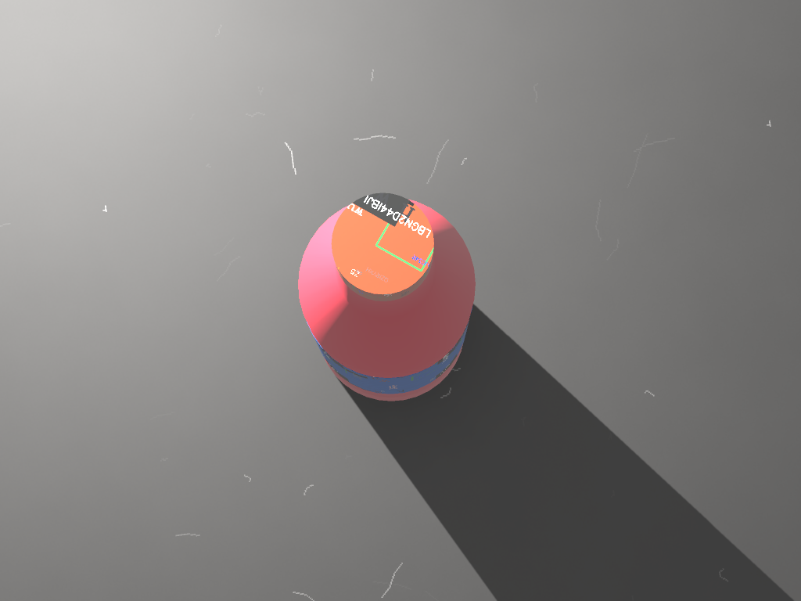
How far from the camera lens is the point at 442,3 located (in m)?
0.83

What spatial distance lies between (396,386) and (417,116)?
5.45 inches

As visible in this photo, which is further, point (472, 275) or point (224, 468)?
point (224, 468)

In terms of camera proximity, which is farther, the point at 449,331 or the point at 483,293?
the point at 483,293

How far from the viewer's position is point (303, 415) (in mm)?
812

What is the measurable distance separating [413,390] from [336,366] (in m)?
0.06

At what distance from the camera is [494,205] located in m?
0.82

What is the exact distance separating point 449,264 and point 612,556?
0.20m

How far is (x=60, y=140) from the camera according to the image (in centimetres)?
82.6

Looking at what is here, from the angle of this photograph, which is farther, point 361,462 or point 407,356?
point 361,462

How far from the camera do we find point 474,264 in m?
0.82

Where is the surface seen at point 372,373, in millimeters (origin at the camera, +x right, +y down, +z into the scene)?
(-9, 25, 685)

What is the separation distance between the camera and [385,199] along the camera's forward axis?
23.17 inches

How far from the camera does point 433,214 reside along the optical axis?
677 mm

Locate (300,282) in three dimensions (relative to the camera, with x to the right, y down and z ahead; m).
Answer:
(-0.034, -0.006, 0.677)

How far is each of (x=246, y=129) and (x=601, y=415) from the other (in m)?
0.19

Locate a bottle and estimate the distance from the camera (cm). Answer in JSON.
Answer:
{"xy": [388, 296], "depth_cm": 59.0}

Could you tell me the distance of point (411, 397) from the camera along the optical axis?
0.81 m
